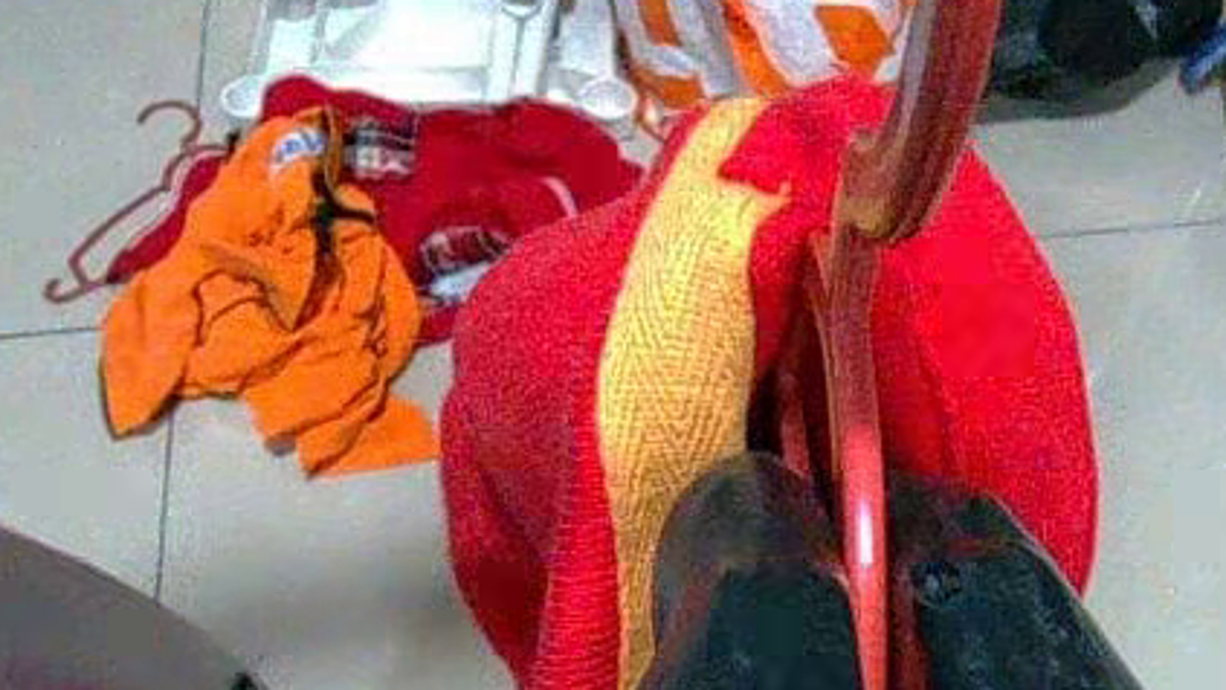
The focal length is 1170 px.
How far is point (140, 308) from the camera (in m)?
0.970
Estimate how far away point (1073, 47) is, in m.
1.118
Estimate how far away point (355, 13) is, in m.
1.173
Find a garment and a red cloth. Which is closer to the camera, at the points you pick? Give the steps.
Garment: at (282, 305), depth ≈ 93.3 cm
Red cloth: at (983, 410), depth ≈ 12.1 cm
Compare the depths: 12.1 < 93.3
Answer: red cloth
